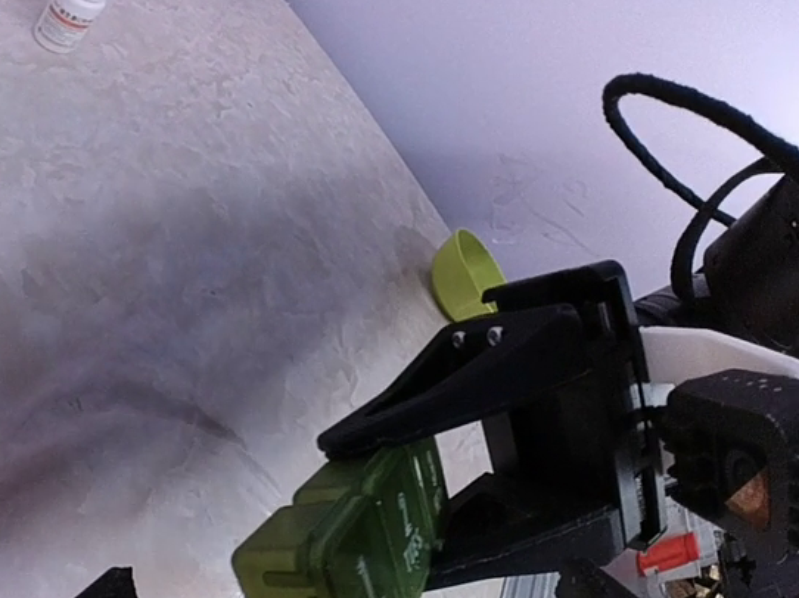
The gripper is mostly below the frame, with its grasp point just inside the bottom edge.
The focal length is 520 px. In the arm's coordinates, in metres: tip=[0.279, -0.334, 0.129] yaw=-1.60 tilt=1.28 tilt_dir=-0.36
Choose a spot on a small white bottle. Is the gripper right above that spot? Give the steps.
Small white bottle: pixel (72, 8)
Going straight down, the gripper lands at: (348, 597)
Error right in the picture ≈ -0.140 m
Error up in the picture ≈ 0.276 m
Picture right, in the arm's axes = (cos(yaw), sin(yaw)) = (cos(-1.60), sin(-1.60)) = (-0.029, -1.000)
Picture up, in the arm's axes = (-sin(yaw), cos(yaw)) = (1.000, -0.029)
Move = error right · picture right + error up · picture up = -0.140 · (-0.029, -1.000) + 0.276 · (1.000, -0.029) = (0.280, 0.132) m
New position = tip + move = (0.279, -0.334) + (0.280, 0.132) = (0.559, -0.202) m
Length of the move = √(0.280² + 0.132²) = 0.310 m
Lined up (within 0.02 m)? 0.310 ≥ 0.02, so no
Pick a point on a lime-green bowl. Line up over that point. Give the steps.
Lime-green bowl: pixel (460, 293)
Going straight down, the gripper lands at: (348, 597)
Error right in the picture ≈ 0.255 m
Error up in the picture ≈ 0.318 m
Picture right, in the arm's axes = (cos(yaw), sin(yaw)) = (cos(-1.60), sin(-1.60)) = (-0.029, -1.000)
Picture up, in the arm's axes = (-sin(yaw), cos(yaw)) = (1.000, -0.029)
Move = error right · picture right + error up · picture up = 0.255 · (-0.029, -1.000) + 0.318 · (1.000, -0.029) = (0.311, -0.264) m
New position = tip + move = (0.279, -0.334) + (0.311, -0.264) = (0.590, -0.598) m
Length of the move = √(0.311² + (-0.264)²) = 0.408 m
Already lined up (within 0.02 m)? 0.408 ≥ 0.02, so no
